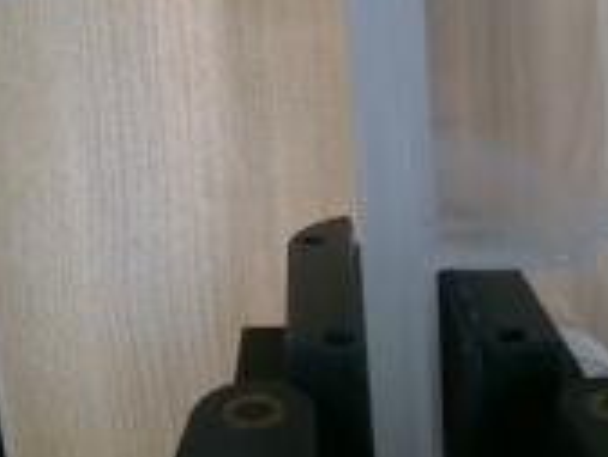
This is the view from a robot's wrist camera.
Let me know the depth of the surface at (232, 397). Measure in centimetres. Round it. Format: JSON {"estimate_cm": 7}
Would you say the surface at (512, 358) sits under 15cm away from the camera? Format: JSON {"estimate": true}
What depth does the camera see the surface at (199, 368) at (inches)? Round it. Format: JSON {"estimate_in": 7}
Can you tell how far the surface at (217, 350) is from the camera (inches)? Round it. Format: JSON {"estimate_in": 7}
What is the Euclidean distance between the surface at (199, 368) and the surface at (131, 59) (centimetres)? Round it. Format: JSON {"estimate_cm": 7}
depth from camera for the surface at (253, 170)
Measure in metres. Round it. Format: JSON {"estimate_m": 0.16}
